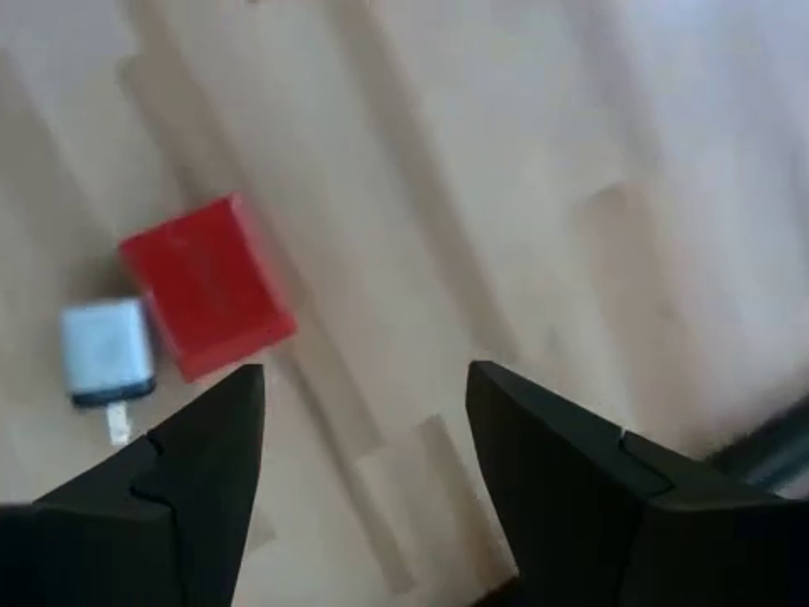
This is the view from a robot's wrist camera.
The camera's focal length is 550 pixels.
Tell me which way, left or right, the TCP should go for the small red block.
Answer:
Left.
What's the approach-axis offset to the small red block from the fingertips, in m? No need to be exact.
Answer:
0.08 m.
